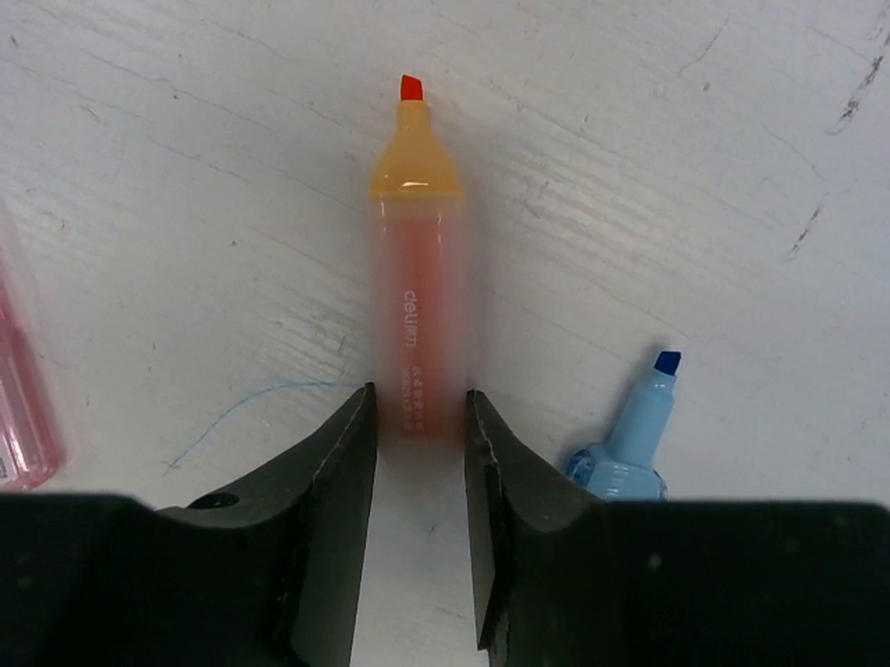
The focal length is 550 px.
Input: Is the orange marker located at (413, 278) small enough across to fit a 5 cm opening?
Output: yes
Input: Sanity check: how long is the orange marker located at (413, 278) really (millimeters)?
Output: 86 mm
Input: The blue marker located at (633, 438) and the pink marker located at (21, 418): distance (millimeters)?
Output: 163 mm
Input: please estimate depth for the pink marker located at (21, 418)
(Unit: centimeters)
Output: 14.4 cm
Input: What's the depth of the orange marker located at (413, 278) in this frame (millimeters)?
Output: 128 mm
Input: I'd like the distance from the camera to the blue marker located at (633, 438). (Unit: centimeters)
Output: 14.3 cm
